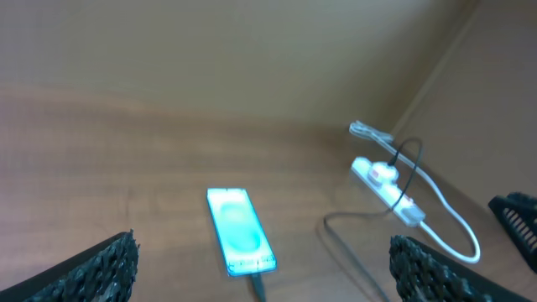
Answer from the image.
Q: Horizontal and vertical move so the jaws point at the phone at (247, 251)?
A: Left by 0.028 m / down by 0.201 m.
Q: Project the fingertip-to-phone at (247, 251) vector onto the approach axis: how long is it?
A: 0.191 m.
